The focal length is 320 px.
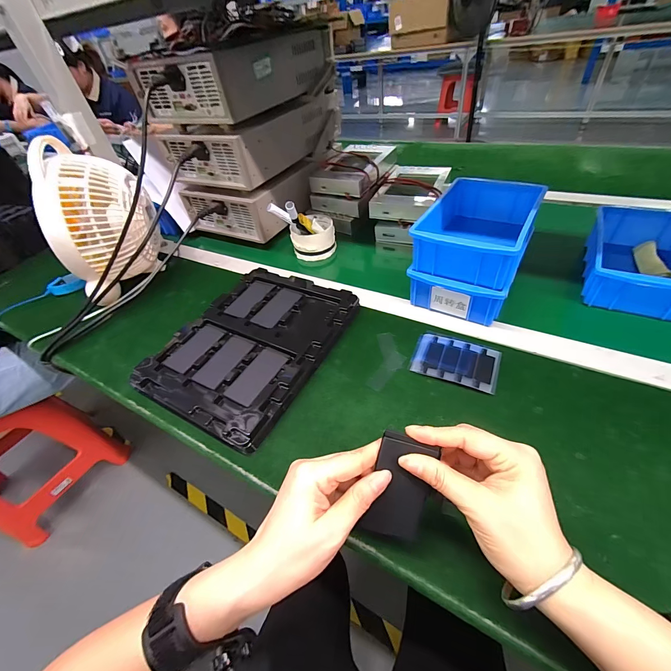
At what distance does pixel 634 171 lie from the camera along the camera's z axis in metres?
0.75

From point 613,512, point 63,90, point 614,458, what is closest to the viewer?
point 613,512

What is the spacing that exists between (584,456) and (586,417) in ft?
0.16

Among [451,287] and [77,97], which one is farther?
[77,97]

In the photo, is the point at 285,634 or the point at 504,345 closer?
the point at 504,345

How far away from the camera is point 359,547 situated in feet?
0.96

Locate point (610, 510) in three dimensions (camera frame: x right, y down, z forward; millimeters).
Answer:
(248, 158, 291)

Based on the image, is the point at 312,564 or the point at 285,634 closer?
the point at 312,564

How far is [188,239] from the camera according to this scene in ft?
2.61

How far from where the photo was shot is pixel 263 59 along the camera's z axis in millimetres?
542

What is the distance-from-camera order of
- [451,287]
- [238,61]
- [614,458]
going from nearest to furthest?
[614,458] → [451,287] → [238,61]

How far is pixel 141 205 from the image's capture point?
582 mm

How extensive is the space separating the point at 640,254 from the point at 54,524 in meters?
1.69

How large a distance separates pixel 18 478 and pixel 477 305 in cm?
166.3

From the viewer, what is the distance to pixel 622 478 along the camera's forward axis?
0.31m

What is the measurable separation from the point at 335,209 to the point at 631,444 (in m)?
0.61

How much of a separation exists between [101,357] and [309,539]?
1.517ft

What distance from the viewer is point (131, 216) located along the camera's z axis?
532 mm

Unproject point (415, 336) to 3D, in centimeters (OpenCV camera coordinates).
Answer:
(11.5, 0.1, 46.3)

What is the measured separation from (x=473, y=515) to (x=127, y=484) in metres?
1.29

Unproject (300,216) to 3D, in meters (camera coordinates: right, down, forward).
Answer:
(-0.062, -0.210, 0.571)

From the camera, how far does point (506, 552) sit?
0.20 m

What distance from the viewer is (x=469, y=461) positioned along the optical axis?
0.26m
